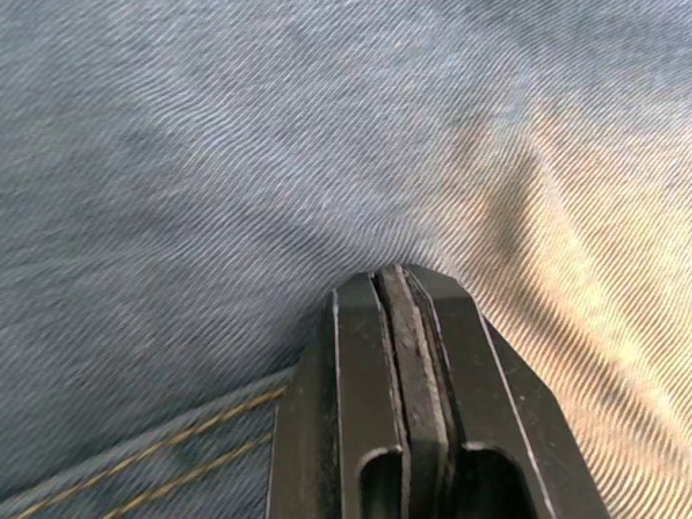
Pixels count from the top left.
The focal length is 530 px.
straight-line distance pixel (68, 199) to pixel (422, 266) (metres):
0.059
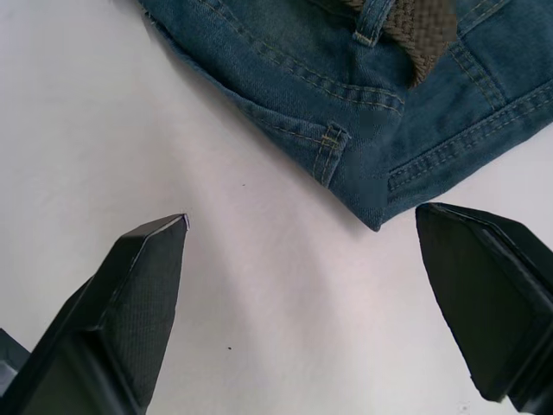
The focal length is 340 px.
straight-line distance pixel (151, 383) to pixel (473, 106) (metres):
0.224
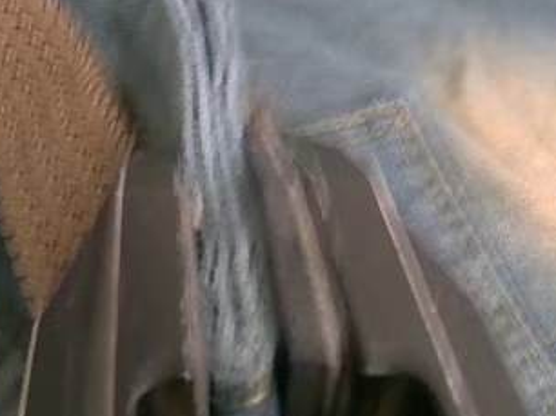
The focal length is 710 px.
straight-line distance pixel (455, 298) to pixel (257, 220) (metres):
0.019
